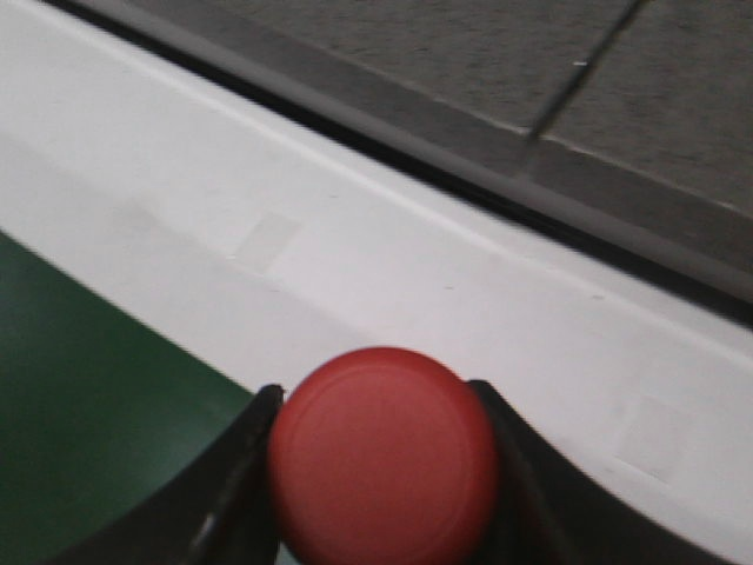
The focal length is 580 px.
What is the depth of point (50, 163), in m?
0.465
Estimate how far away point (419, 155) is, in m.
0.416
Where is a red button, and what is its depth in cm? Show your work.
Position in the image: (382, 456)
Edges: (268, 456), (495, 456)
Size in pixels = 495 - 268 = 227 px
Physical size ≈ 3.5 cm
Distance = focal length · physical size / size in pixels = 580 · 3.5 / 227 = 8.9 cm
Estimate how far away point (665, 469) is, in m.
0.307
